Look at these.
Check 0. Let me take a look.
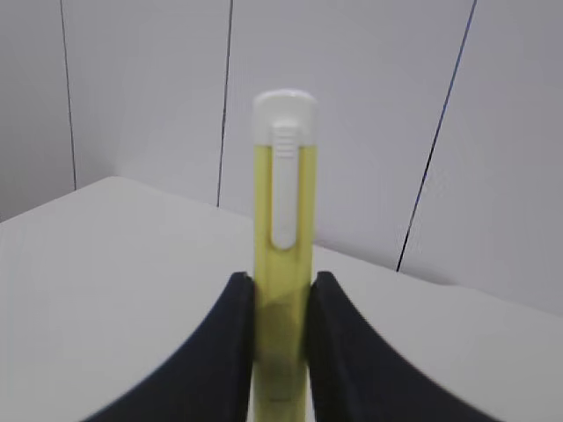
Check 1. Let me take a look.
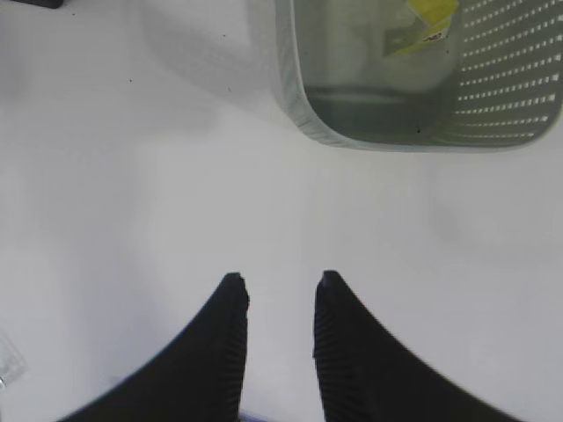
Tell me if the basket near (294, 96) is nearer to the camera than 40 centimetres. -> yes
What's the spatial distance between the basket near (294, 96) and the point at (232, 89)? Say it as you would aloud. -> eight centimetres
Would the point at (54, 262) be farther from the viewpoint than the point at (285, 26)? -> yes
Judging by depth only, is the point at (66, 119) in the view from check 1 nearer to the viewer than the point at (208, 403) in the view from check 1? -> no
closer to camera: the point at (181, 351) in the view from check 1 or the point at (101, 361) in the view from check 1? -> the point at (181, 351) in the view from check 1
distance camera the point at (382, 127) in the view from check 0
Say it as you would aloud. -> seventy-six centimetres
